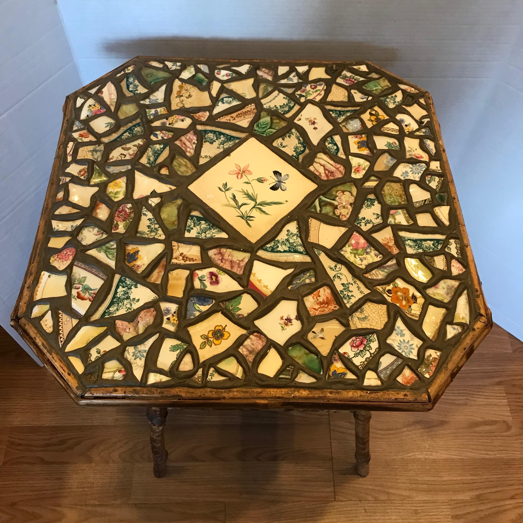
Input: Not the length, the width: how wide is the cream colored ceramic piece at 255,176?
Output: 6.8 in.
Input: Edge to edge, how wide is the ceramic tile fragment at 124,297?
Output: 2.3 in.
Input: Tell me how far it is between the ceramic tile fragment at 124,297 and the cream colored ceramic piece at 255,176.
Output: 11.8 in.
